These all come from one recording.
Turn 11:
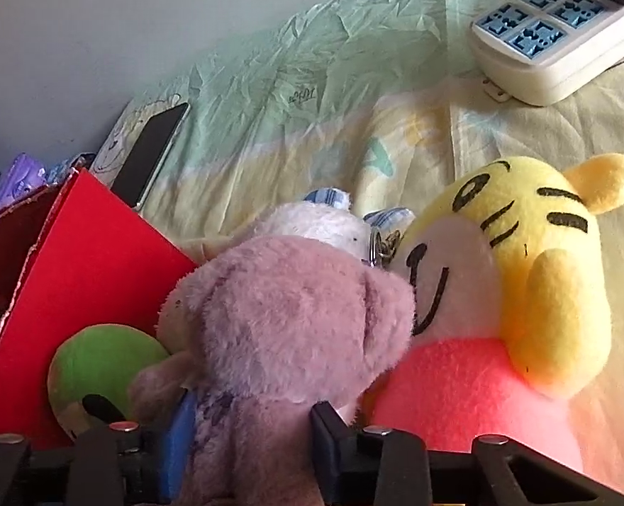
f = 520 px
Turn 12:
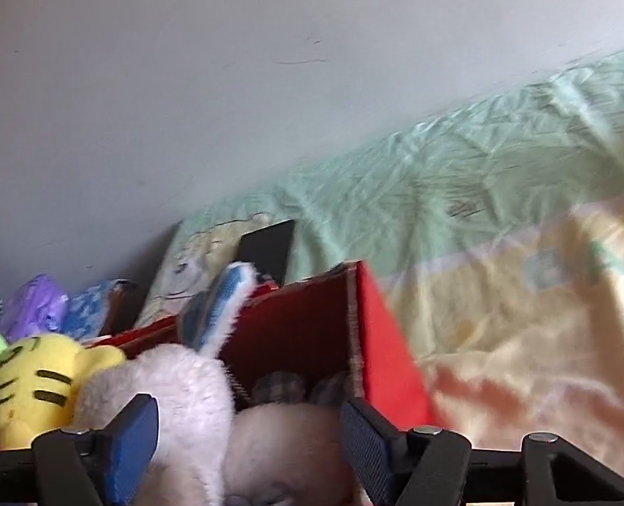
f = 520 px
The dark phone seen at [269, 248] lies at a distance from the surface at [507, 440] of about 32.4 cm.
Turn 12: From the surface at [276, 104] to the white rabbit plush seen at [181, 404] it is 47.9 cm.
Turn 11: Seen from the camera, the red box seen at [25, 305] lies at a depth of 27.0 cm.
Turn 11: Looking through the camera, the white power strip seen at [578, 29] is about 28.1 cm away.
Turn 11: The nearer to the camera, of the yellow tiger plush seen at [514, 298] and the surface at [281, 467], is the surface at [281, 467].
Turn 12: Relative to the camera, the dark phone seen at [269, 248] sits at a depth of 54.2 cm.
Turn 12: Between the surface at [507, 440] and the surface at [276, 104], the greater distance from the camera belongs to the surface at [276, 104].
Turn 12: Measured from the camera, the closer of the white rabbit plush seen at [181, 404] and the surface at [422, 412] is the white rabbit plush seen at [181, 404].
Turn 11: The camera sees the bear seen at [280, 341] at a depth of 11.3 cm.
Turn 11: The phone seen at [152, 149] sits 57.5 cm from the camera.
